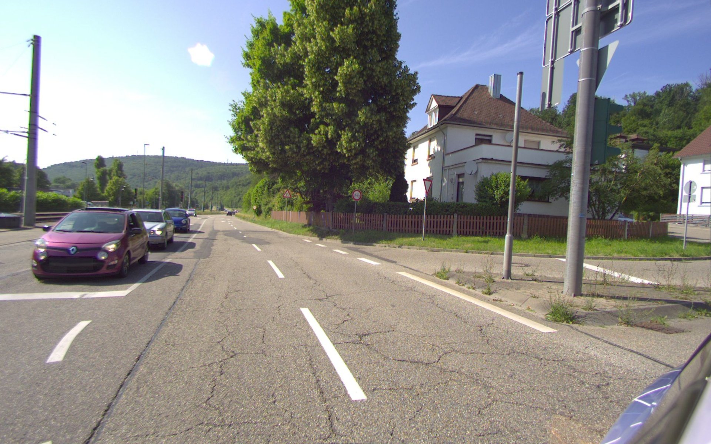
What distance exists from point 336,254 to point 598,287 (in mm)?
8232

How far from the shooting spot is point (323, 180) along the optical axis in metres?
20.9

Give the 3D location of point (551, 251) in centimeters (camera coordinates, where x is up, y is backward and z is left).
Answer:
(-122, -1403, -767)

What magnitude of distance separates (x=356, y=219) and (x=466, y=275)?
12678 millimetres

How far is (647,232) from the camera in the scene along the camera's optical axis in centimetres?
1941

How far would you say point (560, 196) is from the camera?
66.1 ft

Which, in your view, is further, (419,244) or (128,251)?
(419,244)

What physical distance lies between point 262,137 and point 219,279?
11.9 m

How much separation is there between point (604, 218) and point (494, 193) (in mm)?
6759

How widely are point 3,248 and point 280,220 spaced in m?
23.5

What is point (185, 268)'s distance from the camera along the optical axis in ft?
31.8

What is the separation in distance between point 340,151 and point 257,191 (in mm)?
56010

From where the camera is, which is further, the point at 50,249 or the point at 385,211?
the point at 385,211

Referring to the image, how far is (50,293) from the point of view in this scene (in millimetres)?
6343

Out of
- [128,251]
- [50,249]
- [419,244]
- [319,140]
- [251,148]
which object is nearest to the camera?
[50,249]

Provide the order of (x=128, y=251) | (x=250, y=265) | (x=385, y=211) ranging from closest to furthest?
(x=128, y=251) < (x=250, y=265) < (x=385, y=211)

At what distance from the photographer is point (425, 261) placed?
458 inches

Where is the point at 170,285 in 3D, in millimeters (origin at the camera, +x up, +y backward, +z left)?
(-1303, -7406, 3641)

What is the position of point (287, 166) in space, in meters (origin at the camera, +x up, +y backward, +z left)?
(2.83, -20.98, 3.58)

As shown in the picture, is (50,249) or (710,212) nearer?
(50,249)

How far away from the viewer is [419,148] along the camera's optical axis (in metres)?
32.0

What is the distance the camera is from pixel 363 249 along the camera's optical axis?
15.2 metres

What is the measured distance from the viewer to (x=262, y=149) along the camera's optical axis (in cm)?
2049
